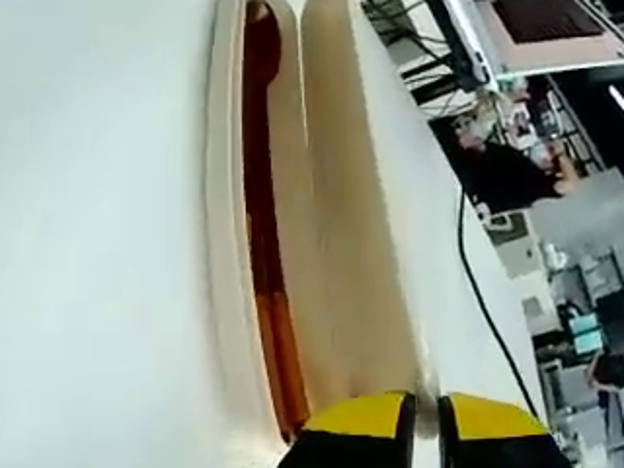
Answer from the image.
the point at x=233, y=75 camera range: 18.9 centimetres.
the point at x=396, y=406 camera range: 9.9 centimetres.
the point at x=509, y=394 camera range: 52.8 centimetres.
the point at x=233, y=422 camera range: 13.9 centimetres.
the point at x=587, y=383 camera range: 341.9 centimetres.
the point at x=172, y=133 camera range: 16.1 centimetres.
